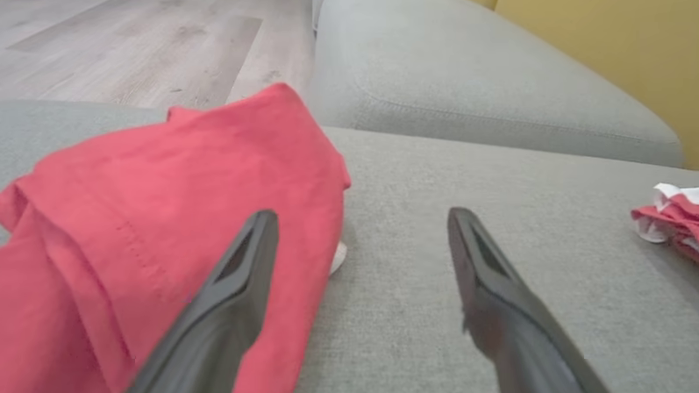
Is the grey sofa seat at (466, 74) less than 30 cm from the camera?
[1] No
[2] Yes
1
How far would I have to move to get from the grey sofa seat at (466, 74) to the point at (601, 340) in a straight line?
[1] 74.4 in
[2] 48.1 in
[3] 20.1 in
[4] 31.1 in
3
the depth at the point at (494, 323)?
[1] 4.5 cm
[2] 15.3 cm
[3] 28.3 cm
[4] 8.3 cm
4
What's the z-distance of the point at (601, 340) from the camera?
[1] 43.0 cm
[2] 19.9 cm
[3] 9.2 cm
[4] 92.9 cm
2
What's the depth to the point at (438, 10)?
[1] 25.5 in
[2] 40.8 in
2
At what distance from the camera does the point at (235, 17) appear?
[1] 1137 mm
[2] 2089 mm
2
